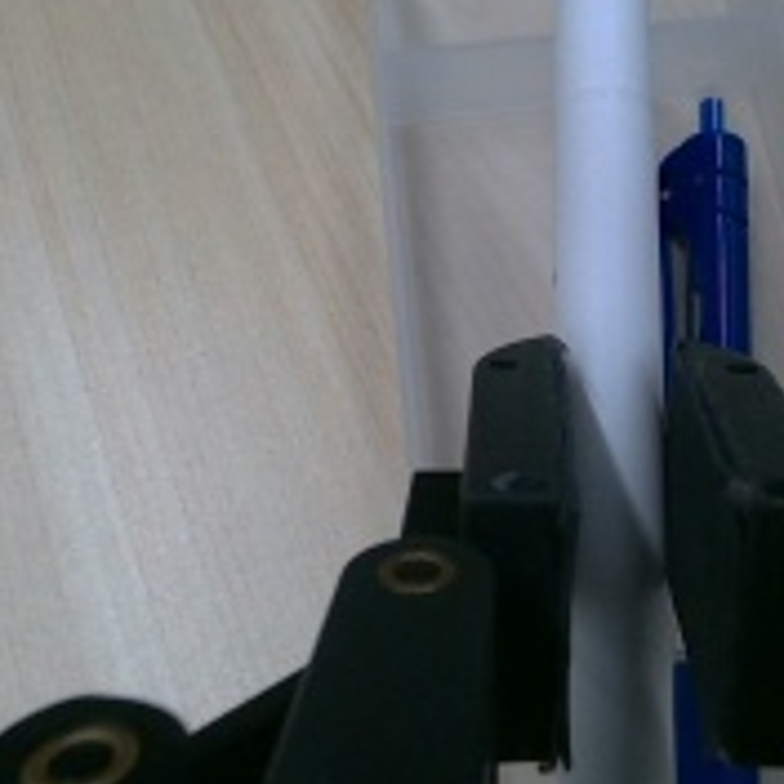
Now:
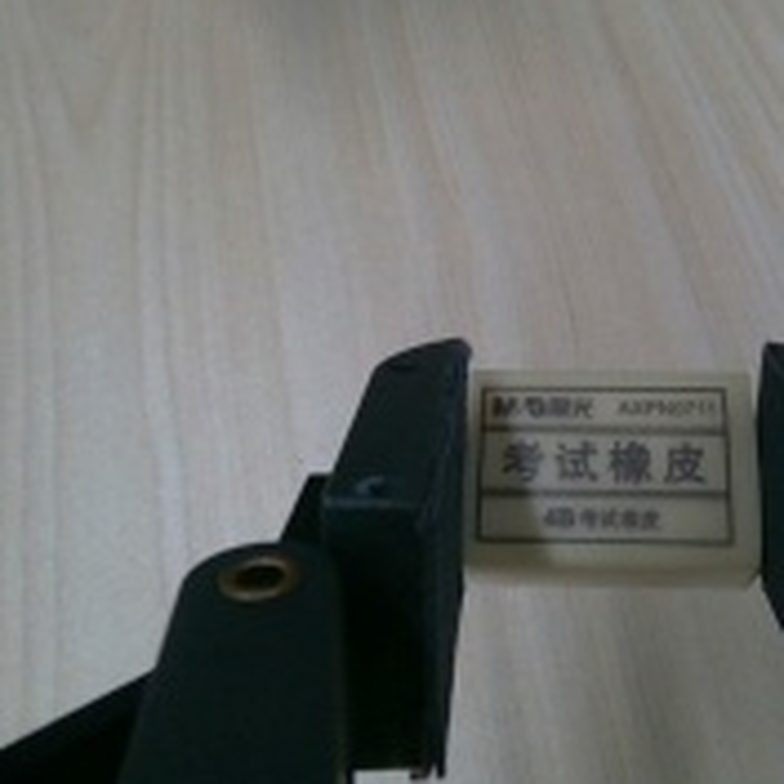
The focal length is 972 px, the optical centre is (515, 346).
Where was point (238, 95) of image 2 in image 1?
out of view
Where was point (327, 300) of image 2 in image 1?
out of view
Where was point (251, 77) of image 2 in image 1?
out of view
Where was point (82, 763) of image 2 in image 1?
on the gripper
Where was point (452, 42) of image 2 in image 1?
out of view
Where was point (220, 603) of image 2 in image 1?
on the gripper
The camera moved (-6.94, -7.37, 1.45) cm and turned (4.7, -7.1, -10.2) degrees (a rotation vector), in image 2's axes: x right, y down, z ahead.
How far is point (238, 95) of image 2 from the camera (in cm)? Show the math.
Same point in image 1: out of view, so can't triangulate
Estimated depth ~ 22.3 cm
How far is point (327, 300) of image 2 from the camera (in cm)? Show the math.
Same point in image 1: out of view, so can't triangulate
Estimated depth ~ 19.8 cm
